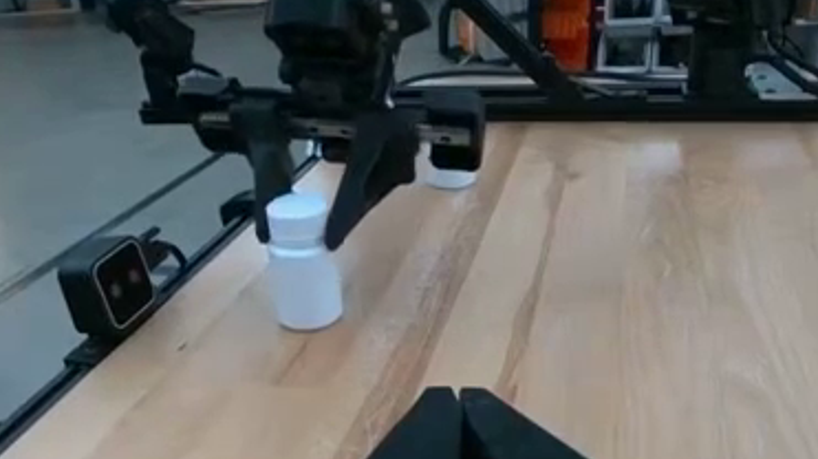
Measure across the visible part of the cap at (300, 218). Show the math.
Real span ≈ 3.1 cm
Edges: (267, 218), (325, 218)
Apparent span = 325 - 267 = 58 px
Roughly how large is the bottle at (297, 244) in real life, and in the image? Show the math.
Real span ≈ 7.8 cm
Edges: (289, 195), (313, 330)
Apparent span = √((313 - 289)² + (330 - 195)²) = 137 px
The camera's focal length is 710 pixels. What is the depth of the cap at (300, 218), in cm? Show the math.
Depth = focal length × real span / apparent span = 710 × 3.1 / 58 = 37.9 cm
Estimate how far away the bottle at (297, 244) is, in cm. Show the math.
Depth = focal length × real span / apparent span = 710 × 7.8 / 137 = 40.4 cm
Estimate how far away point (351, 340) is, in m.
0.402
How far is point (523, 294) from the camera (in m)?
0.428
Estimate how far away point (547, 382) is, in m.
0.352
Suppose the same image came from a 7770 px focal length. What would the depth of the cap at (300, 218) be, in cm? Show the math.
Depth = focal length × real span / apparent span = 7770 × 3.1 / 58 = 415.3 cm
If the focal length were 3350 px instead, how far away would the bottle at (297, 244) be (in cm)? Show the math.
Depth = focal length × real span / apparent span = 3350 × 7.8 / 137 = 190.7 cm
